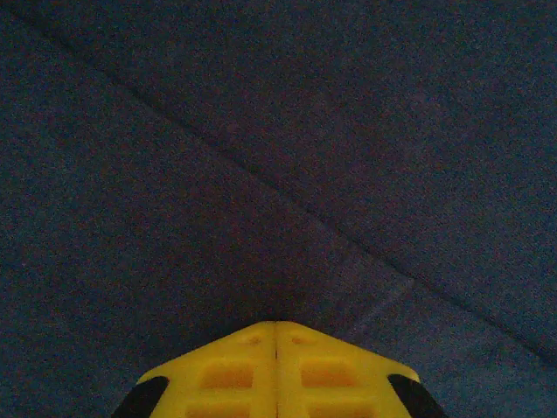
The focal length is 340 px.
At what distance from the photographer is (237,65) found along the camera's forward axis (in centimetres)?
7.3

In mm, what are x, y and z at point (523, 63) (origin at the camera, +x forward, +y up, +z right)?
(76, 32, 54)

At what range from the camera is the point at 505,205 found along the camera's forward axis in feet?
0.285

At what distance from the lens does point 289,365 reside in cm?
6.7

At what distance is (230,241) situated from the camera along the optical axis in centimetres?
8.5

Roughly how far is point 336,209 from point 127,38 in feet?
0.192

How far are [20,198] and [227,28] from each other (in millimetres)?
60

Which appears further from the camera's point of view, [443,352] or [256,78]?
[443,352]

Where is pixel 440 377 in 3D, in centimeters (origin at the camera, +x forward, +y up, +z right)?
(10.5, -5.2, 5.0)

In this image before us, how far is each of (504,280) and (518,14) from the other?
0.217ft

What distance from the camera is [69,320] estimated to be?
0.087 m

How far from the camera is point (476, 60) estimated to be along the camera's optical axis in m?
0.075

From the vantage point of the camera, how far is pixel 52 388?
9.3 cm

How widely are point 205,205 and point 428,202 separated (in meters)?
0.055

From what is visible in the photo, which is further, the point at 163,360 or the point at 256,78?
the point at 163,360

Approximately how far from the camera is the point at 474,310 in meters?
0.098

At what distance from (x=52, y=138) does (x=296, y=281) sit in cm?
6.6

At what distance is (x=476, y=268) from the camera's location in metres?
0.093

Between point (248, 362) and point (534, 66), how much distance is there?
90 mm

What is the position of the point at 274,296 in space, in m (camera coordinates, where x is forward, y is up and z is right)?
(0.091, -0.023, -0.001)
